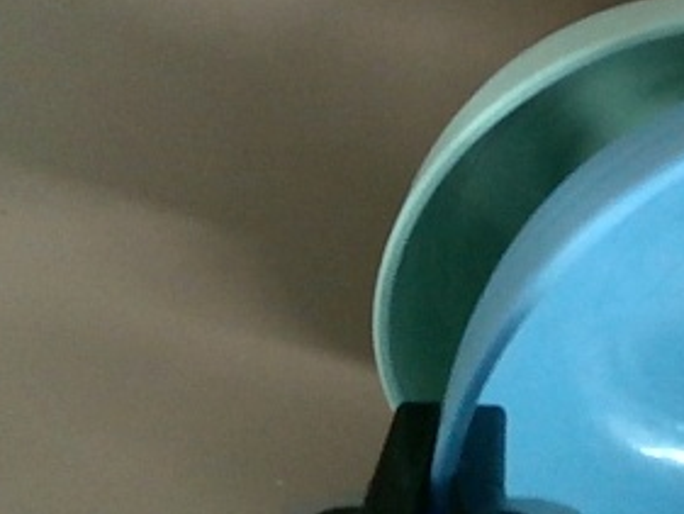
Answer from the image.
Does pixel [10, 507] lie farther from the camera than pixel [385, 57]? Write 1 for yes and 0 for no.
1
